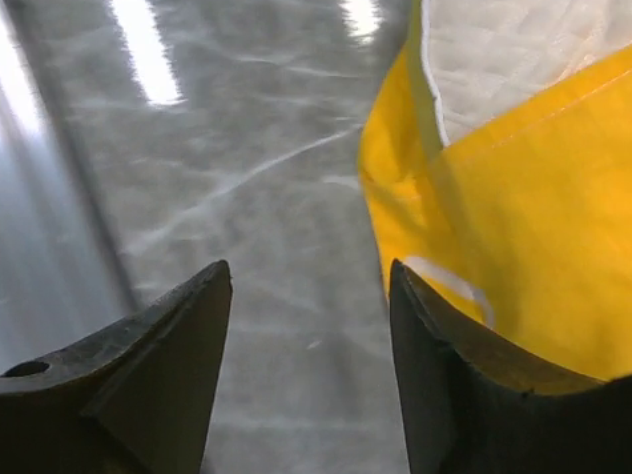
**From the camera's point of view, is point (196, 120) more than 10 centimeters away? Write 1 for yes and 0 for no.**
1

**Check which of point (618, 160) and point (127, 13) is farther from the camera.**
point (127, 13)

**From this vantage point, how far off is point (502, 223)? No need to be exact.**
19 centimeters

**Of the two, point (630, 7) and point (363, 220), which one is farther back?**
point (363, 220)

